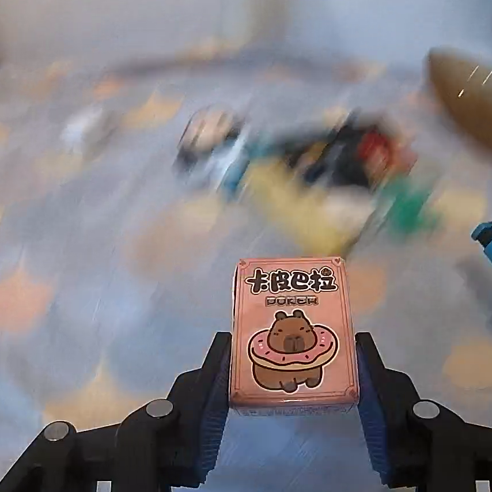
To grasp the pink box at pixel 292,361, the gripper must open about 1.5 inches.
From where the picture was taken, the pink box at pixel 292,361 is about 4.1 inches away.
